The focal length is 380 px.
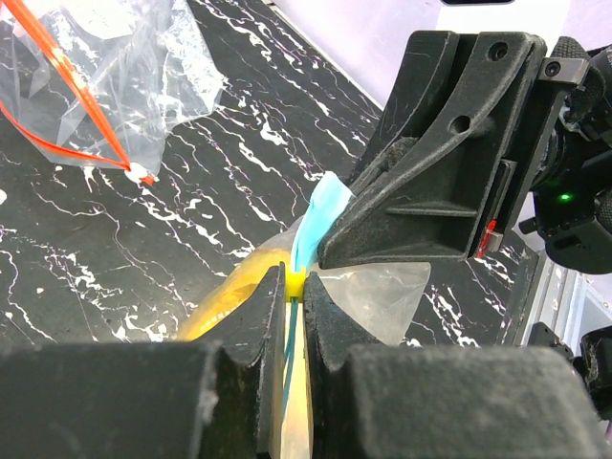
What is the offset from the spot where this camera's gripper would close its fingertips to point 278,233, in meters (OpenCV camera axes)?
(-0.022, -0.017, 0.285)

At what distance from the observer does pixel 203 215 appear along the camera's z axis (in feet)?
1.33

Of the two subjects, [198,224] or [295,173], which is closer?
[198,224]

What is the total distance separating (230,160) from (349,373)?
445 millimetres

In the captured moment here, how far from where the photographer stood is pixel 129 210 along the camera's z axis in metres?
0.37

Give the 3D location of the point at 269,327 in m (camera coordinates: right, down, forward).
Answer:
(-0.007, 0.022, 0.087)

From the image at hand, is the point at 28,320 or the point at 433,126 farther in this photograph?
the point at 28,320

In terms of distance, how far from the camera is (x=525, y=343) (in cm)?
52.2

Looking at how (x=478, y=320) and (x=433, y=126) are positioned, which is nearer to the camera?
(x=433, y=126)

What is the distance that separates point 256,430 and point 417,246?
132mm

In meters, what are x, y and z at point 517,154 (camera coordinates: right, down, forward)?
(0.100, -0.035, 0.169)

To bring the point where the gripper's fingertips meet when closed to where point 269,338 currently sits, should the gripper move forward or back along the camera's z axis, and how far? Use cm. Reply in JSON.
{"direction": "back", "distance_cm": 6.8}

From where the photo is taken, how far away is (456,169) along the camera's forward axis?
0.561 ft

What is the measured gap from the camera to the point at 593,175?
0.758ft

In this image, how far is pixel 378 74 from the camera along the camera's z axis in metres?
0.68

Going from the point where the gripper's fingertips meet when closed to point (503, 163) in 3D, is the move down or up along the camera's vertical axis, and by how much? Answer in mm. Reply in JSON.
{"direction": "up", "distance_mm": 49}

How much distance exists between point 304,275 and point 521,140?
0.12m

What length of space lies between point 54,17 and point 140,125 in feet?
0.37

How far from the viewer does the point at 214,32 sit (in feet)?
1.86

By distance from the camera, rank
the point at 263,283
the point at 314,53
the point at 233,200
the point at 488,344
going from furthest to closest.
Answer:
the point at 314,53 > the point at 488,344 > the point at 233,200 > the point at 263,283

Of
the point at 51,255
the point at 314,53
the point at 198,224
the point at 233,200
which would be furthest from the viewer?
the point at 314,53

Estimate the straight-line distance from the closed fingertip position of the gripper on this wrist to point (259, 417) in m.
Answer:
0.09

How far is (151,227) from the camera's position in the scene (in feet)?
1.23

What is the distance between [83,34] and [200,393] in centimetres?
34.3

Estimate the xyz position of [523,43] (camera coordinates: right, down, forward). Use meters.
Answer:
(0.087, -0.073, 0.143)

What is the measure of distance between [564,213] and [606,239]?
28 mm

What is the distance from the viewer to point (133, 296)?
1.100ft
